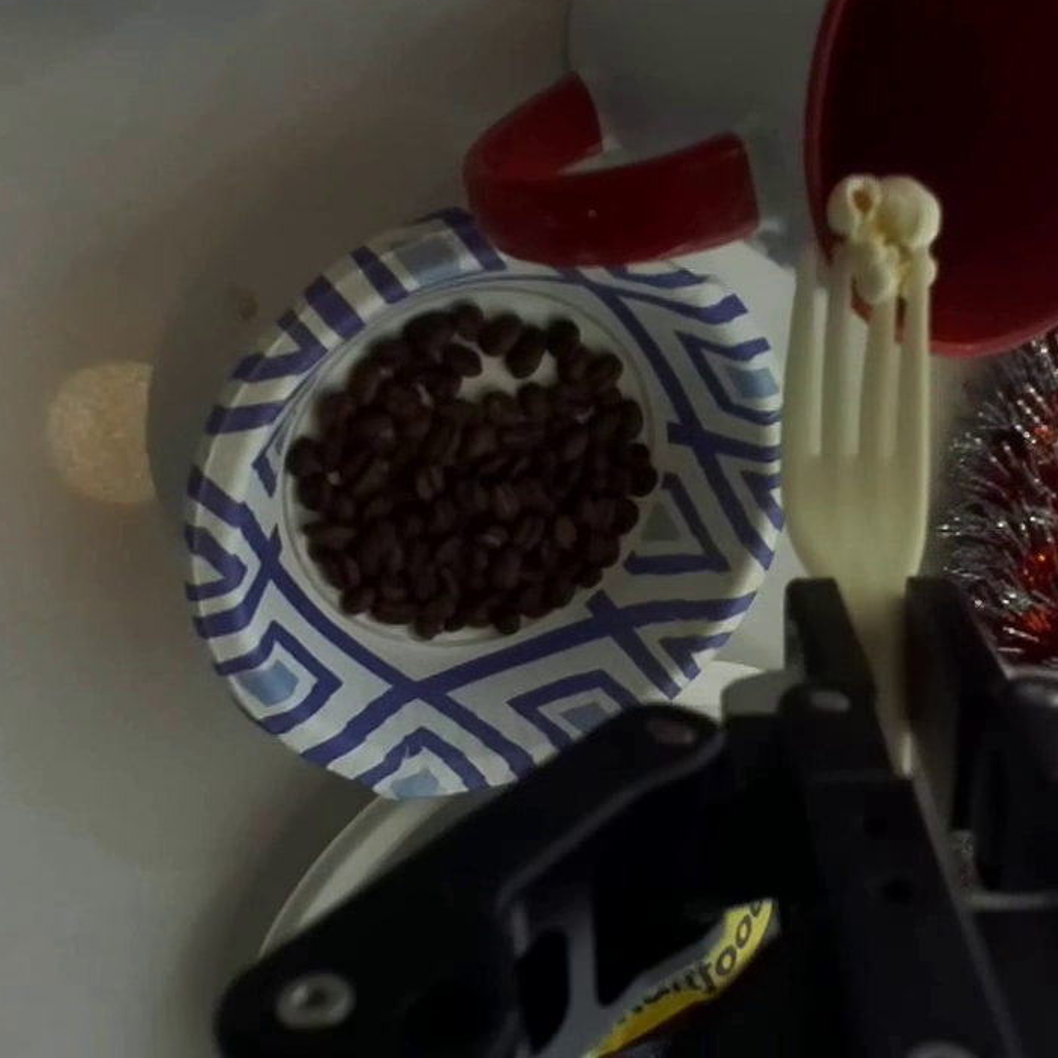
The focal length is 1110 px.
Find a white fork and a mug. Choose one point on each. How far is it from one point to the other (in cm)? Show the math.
White fork: at (857, 493), depth: about 17.4 cm
Mug: at (685, 44), depth: about 20.0 cm
Difference in the image plane: about 8.6 cm
Depth difference = 20.0 - 17.4 = 2.6 cm
Straight-line distance = sqrt(difference in the image plane^2 + depth difference^2) = sqrt(8.6^2 + 2.6^2) = 9.0 cm
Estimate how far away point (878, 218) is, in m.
0.166
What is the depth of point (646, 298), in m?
0.266
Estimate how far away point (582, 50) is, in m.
0.244
